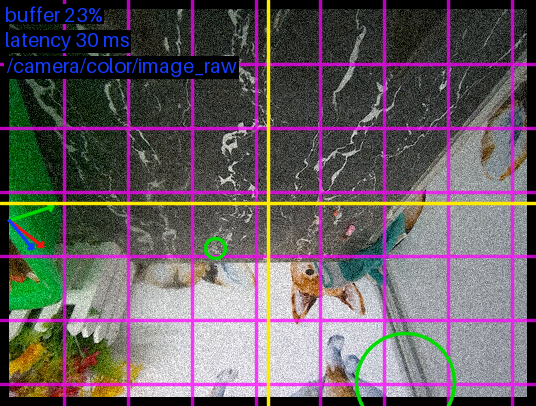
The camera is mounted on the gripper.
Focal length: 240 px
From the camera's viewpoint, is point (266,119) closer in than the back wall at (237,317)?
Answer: yes
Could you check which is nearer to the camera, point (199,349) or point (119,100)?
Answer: point (119,100)
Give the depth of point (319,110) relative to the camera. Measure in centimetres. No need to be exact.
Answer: 22
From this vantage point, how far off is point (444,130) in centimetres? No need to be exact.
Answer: 25
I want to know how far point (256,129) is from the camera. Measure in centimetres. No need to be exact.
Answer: 24
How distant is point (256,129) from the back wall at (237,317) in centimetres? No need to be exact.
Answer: 33
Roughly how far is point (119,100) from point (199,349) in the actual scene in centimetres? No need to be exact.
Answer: 36
